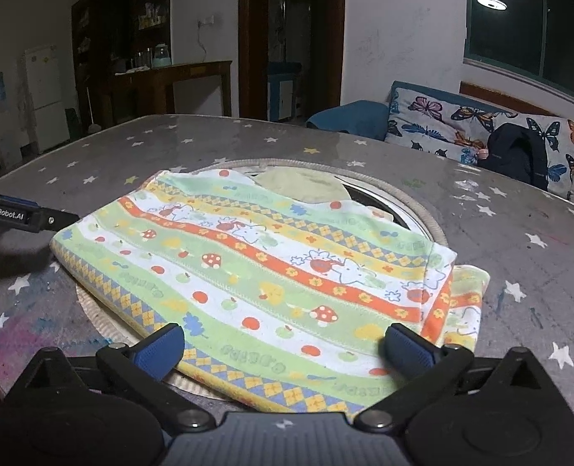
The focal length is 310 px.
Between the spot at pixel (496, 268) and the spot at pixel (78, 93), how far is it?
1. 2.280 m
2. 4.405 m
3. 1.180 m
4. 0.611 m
2
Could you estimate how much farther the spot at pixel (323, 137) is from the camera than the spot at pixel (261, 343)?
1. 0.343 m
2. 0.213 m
1
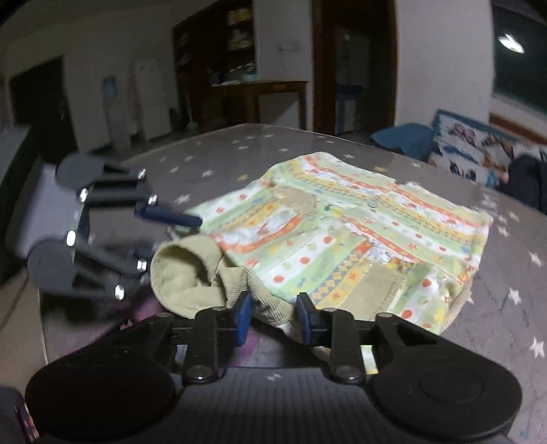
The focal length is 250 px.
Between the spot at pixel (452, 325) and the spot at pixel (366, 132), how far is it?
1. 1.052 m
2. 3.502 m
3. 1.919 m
2
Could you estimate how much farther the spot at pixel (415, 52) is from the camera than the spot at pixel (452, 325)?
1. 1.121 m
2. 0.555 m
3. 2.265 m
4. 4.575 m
1
